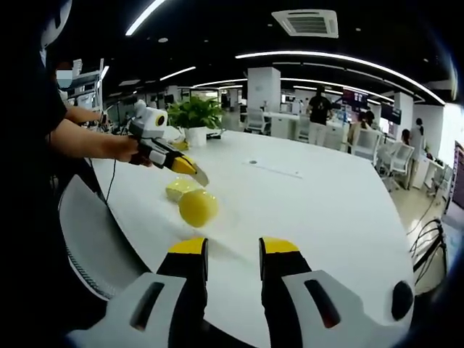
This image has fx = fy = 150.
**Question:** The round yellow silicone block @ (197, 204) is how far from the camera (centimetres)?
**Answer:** 27.9 centimetres

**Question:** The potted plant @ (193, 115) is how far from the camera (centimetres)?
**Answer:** 82.9 centimetres

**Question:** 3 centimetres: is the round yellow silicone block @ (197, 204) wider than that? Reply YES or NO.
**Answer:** YES

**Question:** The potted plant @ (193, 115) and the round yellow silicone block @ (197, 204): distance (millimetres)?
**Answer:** 691 millimetres

